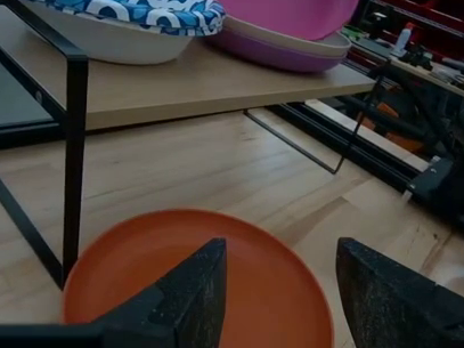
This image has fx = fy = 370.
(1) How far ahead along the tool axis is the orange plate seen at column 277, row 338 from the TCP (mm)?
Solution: 136 millimetres.
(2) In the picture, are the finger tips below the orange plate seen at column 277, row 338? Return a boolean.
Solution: False.
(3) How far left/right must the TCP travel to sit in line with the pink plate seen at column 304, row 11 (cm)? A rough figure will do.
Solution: Right: 5 centimetres.
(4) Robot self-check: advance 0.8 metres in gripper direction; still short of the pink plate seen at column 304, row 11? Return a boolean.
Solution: False
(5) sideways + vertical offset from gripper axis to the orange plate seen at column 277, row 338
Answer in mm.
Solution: Right: 8 millimetres; down: 149 millimetres.
